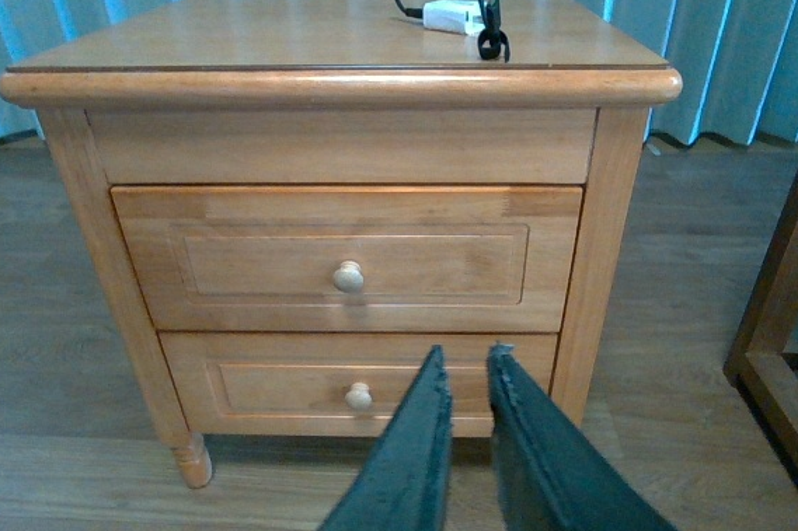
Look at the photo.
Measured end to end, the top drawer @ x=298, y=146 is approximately 36.8 cm.
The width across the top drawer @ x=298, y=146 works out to 5.5 cm.
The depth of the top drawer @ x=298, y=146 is 41.5 cm.
